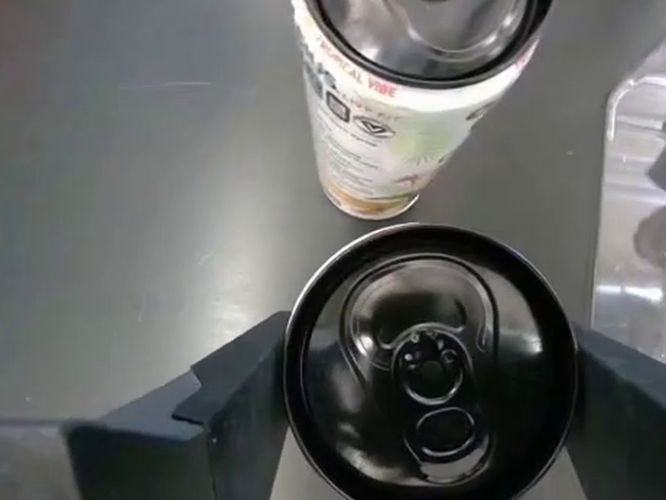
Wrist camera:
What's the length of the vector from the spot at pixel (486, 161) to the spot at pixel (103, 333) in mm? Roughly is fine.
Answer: 214
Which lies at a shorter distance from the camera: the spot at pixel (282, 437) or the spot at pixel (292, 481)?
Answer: spot at pixel (282, 437)
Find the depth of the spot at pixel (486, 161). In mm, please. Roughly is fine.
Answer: 246
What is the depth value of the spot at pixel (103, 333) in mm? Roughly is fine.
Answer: 240
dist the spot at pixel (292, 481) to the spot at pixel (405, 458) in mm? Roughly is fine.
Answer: 168
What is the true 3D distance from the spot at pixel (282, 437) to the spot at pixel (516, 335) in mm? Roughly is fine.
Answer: 50
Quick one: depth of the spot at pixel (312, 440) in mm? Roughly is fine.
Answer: 87
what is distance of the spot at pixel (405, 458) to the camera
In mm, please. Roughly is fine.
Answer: 84
